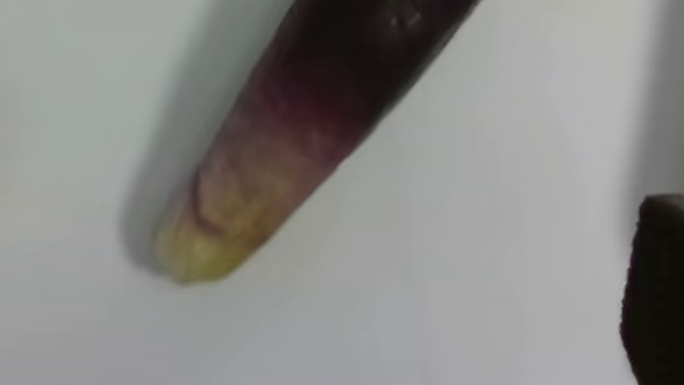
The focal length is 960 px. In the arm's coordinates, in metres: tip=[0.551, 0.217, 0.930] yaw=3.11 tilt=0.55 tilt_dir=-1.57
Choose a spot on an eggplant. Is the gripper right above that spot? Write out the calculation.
Eggplant: at (363, 30)
Spot straight below the gripper: (225, 232)
Error right in the picture ≈ 0.037 m
Error up in the picture ≈ 0.051 m
Picture right, in the arm's axes = (cos(yaw), sin(yaw)) = (cos(3.11), sin(3.11)) = (-1.000, 0.032)
Picture up, in the arm's axes = (-sin(yaw), cos(yaw)) = (-0.032, -1.000)
Move = error right * picture right + error up * picture up = 0.037 * (-1.000, 0.032) + 0.051 * (-0.032, -1.000) = (-0.039, -0.050) m
New position = tip + move = (0.551, 0.217) + (-0.039, -0.050) = (0.512, 0.167) m
Length of the move = sqrt((-0.039)^2 + (-0.050)^2) = 0.063 m
Lined up (within 0.02 m)? 0.063 >= 0.02, so no
